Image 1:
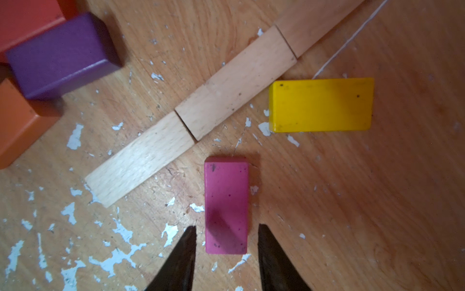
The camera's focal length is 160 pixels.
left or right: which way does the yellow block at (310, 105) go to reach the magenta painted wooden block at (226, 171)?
left
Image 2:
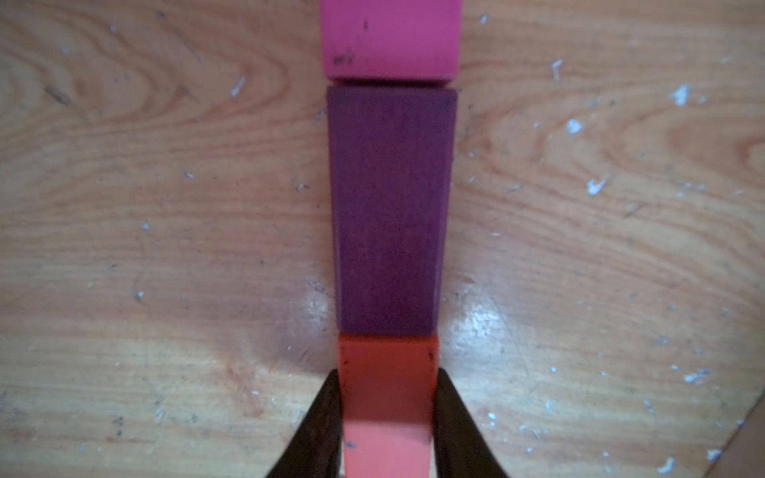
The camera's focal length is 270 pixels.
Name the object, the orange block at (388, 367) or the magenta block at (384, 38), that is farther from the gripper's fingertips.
the magenta block
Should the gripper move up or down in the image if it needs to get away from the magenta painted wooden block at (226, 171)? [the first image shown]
down
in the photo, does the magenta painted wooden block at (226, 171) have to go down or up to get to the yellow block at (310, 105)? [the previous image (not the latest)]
up
